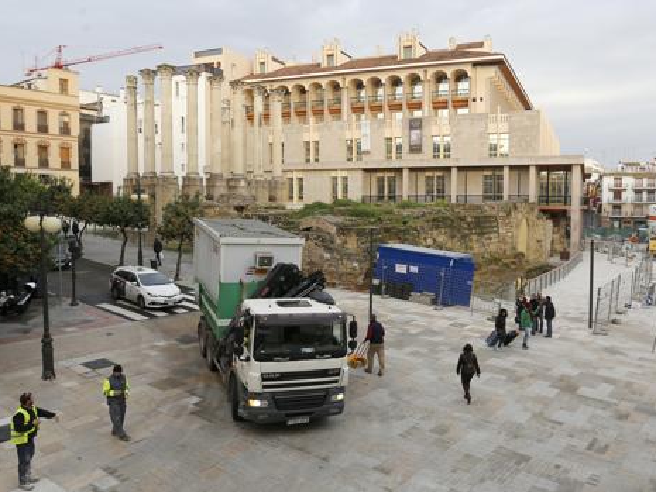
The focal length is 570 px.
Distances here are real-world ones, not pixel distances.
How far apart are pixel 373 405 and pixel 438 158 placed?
46.8m

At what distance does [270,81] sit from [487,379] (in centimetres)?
6678

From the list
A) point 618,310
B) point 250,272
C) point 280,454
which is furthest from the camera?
point 618,310

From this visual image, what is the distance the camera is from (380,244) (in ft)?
105

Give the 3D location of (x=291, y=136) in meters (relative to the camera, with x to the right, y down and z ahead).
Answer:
(-4.09, -12.35, 64.56)

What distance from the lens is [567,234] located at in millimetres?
62737

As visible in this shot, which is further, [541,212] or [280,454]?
[541,212]

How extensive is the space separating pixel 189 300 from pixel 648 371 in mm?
18293

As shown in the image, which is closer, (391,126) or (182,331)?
(182,331)

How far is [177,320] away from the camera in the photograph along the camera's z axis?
2231cm

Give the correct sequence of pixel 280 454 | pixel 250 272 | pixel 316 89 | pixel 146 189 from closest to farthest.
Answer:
pixel 280 454, pixel 250 272, pixel 146 189, pixel 316 89

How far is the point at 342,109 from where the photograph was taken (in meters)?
71.5

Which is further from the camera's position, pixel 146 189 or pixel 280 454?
pixel 146 189

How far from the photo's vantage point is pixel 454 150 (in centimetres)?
5664

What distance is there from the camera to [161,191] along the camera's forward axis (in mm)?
50690

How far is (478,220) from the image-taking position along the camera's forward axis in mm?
44130

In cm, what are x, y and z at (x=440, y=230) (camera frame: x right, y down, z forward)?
(785, -108, 3972)

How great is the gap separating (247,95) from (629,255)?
51733 mm

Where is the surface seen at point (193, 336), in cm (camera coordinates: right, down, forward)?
(-465, 314, 2009)

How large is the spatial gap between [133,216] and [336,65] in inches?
1808

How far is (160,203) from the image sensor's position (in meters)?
50.4

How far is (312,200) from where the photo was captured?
204ft

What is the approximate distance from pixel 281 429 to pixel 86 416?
4371mm
